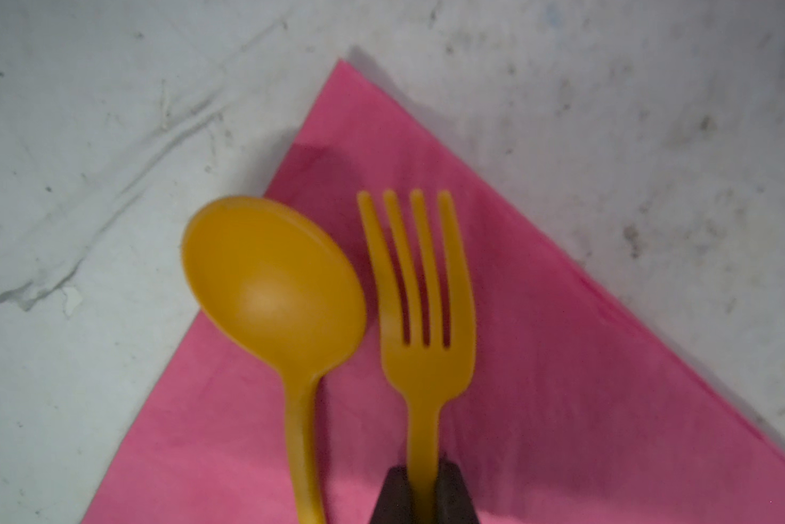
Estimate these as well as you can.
> Would a person facing the camera need to reach to their right to get the magenta paper napkin @ x=606, y=411?
No.
> Panning a tight window horizontally from the orange fork @ x=427, y=356 toward the orange spoon @ x=275, y=284: is that a pan to the left or right?
Left.
> Panning which way, left or right, would be sensible if you want the magenta paper napkin @ x=606, y=411 centred in the shot?
Right.
> Turning the picture a quarter turn clockwise, is the orange spoon @ x=275, y=284 then above or below the orange fork @ x=427, y=356?
Above.
